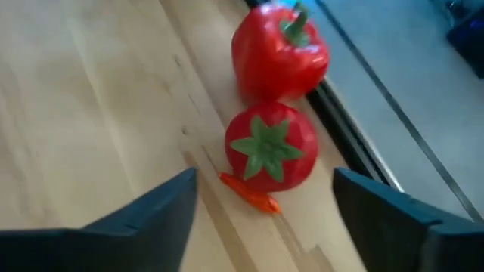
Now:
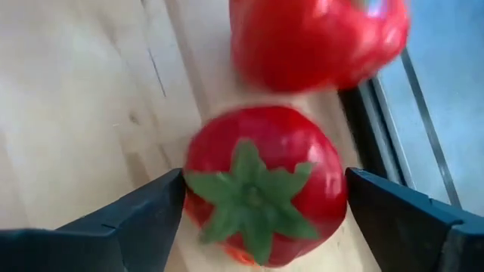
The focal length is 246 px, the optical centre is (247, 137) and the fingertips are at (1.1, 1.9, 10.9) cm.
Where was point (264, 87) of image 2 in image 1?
[258, 96]
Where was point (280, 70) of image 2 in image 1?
[265, 84]
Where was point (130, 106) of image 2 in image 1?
[181, 124]
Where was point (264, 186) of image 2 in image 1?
[270, 139]
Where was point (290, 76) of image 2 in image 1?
[270, 87]
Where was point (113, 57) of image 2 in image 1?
[167, 99]
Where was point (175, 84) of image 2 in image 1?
[205, 108]
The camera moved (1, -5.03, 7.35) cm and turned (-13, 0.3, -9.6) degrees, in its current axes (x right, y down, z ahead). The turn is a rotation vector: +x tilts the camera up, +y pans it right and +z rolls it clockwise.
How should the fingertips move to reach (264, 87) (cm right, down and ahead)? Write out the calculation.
Match in image 1: (258, 96)
Lens distortion: small
Without the rotation = (258, 96) rotated by (13, -0.3, 9.6) degrees = (269, 38)
Parallax in y = 38 − 87 = -49 px
Pixels from centre = 38 − 137 = -99 px
Depth = (focal length × move down − pixels from centre × move ahead) ÷ parallax = (246 × (-5.03) − (-99) × 7.35) ÷ (-49) = (-1237.38 − (-727.65)) ÷ (-49) = -509.73 ÷ (-49) = 10.4 cm
Right of the camera = (x − centre x) × depth ÷ focal length = (264 − 247) × 10.4 ÷ 246 = 0.7 cm
Down from the camera = (y − centre y) × depth ÷ focal length = (87 − 137) × 10.4 ÷ 246 = -2.1 cm
From the fingertips = (right, down, depth) − fingertips = (0.7, -2.1, 10.4) − (1.1, 1.9, 10.9) = (-0.4, -4.0, -0.5) cm
Would the fingertips close on that exact spot? no
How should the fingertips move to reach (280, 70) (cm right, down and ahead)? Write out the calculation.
Match in image 1: (265, 84)
Lens distortion: small
Without the rotation = (265, 84) rotated by (13, -0.3, 9.6) degrees = (279, 26)
Parallax in y = 26 − 70 = -44 px
Pixels from centre = 26 − 137 = -111 px
Depth = (focal length × move down − pixels from centre × move ahead) ÷ parallax = (246 × (-5.03) − (-111) × 7.35) ÷ (-44) = (-1237.38 − (-815.85)) ÷ (-44) = -421.53 ÷ (-44) = 9.6 cm
Right of the camera = (x − centre x) × depth ÷ focal length = (280 − 247) × 9.6 ÷ 246 = 1.3 cm
Down from the camera = (y − centre y) × depth ÷ focal length = (70 − 137) × 9.6 ÷ 246 = -2.6 cm
From the fingertips = (right, down, depth) − fingertips = (1.3, -2.6, 9.6) − (1.1, 1.9, 10.9) = (0.2, -4.5, -1.3) cm
Would the fingertips close on that exact spot? no
